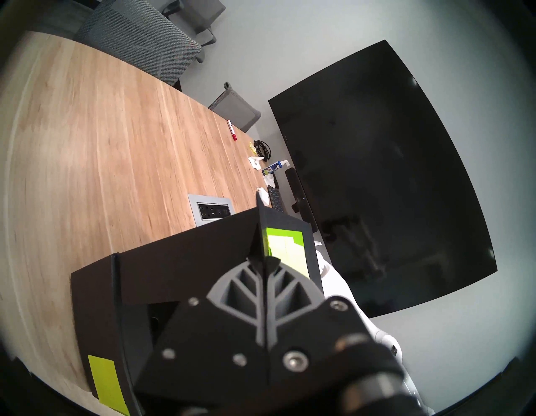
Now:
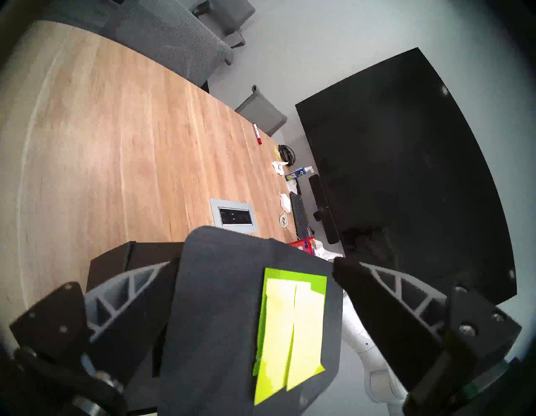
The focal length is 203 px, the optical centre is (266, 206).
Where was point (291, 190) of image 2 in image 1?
[269, 183]
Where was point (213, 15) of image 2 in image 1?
[182, 15]
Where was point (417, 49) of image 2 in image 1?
[385, 41]
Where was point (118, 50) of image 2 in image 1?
[91, 53]
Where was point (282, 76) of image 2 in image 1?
[254, 72]
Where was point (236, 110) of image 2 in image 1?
[210, 107]
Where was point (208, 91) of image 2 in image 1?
[180, 89]
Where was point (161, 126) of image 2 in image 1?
[135, 125]
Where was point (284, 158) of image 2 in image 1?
[260, 153]
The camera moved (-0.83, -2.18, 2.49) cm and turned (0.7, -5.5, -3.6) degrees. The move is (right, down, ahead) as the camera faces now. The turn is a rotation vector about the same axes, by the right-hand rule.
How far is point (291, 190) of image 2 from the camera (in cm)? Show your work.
Match in image 1: (269, 183)
Lens distortion: small
Without the rotation = (269, 183) rotated by (-0.7, 5.5, 3.6) degrees = (290, 186)
Disparity in y = 186 - 190 = -4 px, too small to triangulate
Depth by eye ~ 137.4 cm
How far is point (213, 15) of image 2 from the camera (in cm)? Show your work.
Match in image 1: (182, 15)
Lens distortion: too large to triangulate
Depth by eye ~ 154.6 cm
